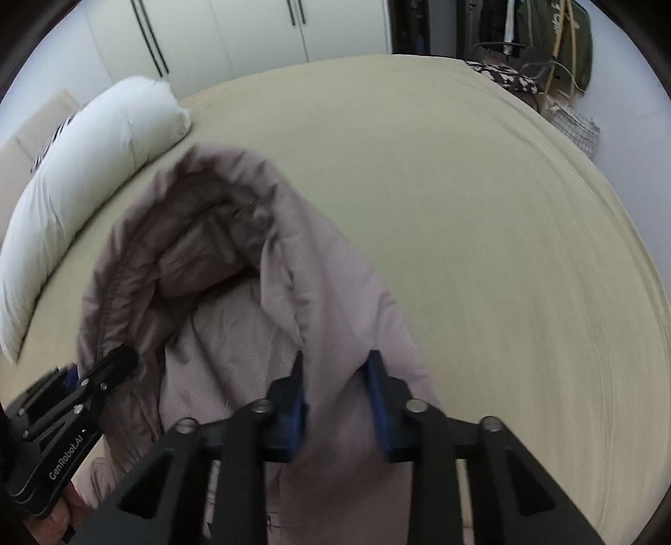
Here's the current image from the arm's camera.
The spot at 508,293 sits 18.3 cm from the camera.
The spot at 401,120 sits 33.8 cm from the camera.
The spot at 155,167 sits 40.9 cm from the camera.
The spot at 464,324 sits 17.9 cm from the camera.
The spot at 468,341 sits 17.2 cm from the camera.
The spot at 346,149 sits 30.8 cm from the camera.
